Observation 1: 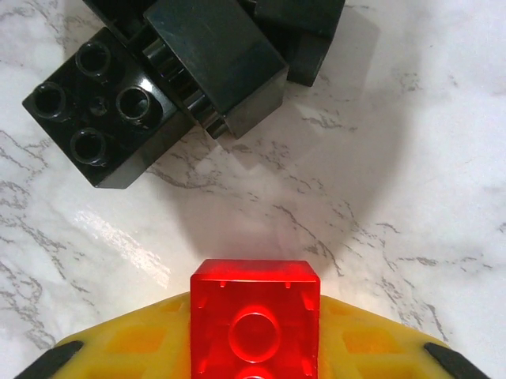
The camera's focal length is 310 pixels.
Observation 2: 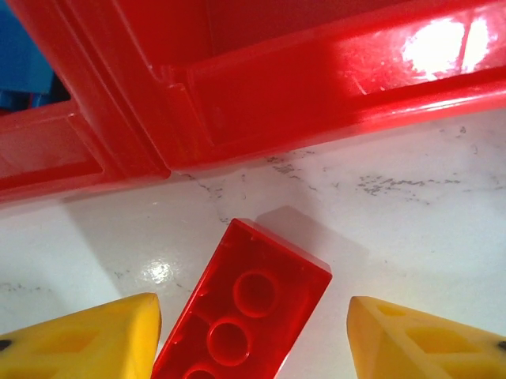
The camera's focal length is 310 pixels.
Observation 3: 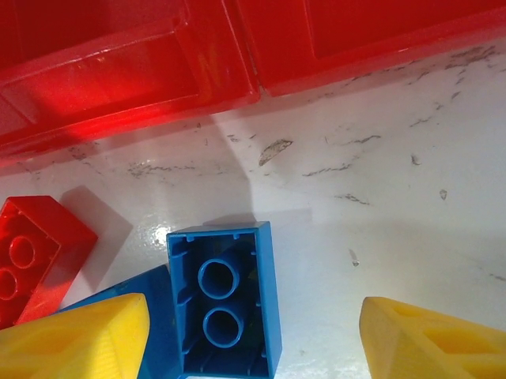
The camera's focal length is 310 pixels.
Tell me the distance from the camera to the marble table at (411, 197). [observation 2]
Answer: around 101mm
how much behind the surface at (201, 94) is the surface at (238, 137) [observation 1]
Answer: around 26mm
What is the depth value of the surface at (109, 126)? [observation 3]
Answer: around 99mm
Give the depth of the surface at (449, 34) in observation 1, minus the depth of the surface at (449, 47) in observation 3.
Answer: 22mm
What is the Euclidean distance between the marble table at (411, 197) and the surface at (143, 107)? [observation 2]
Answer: around 85mm
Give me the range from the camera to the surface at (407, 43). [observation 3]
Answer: around 76mm
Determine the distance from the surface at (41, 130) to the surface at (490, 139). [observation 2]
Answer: around 130mm
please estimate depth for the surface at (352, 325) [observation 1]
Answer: around 71mm
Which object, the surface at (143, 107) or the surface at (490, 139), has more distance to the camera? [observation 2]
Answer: the surface at (490, 139)
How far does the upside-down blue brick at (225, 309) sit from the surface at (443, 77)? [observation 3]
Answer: around 105mm
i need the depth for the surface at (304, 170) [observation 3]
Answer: around 114mm
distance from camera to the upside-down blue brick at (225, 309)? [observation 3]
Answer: around 102mm
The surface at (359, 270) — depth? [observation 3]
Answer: around 110mm
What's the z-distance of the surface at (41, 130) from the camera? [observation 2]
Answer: around 79mm
